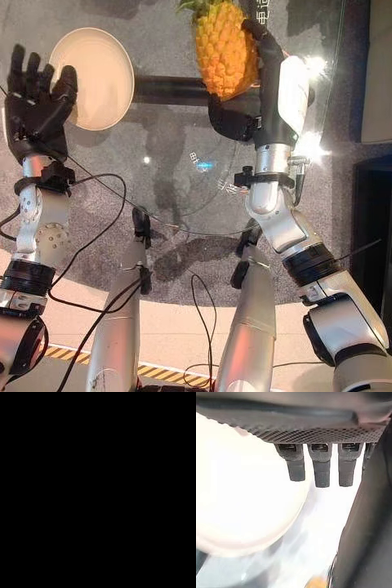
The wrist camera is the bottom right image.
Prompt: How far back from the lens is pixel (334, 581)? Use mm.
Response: Depth: 84 mm.

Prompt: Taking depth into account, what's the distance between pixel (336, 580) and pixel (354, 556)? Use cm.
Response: 2.1 cm or so.

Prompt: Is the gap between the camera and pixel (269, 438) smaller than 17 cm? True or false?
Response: true

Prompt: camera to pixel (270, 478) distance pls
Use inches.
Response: It's about 11.9 in away.

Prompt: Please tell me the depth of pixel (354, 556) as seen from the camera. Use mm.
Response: It's roughly 67 mm from the lens.

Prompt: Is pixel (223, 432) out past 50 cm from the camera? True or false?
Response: false

